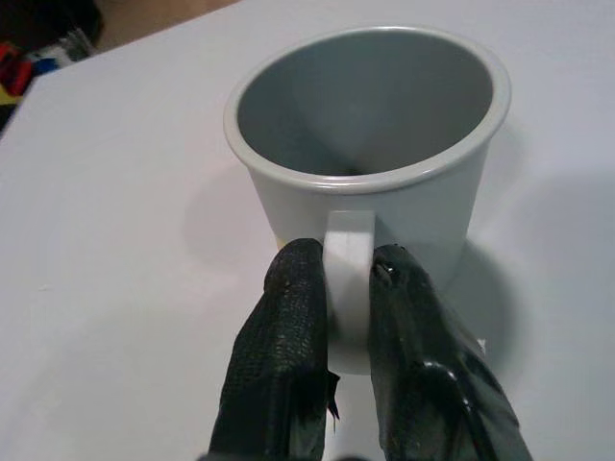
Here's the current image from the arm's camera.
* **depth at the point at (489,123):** 95 millimeters
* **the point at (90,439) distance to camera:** 171 millimeters
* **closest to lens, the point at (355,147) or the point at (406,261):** the point at (406,261)
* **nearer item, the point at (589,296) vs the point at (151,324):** the point at (589,296)
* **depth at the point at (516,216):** 181 millimeters
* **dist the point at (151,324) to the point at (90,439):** 54 millimeters
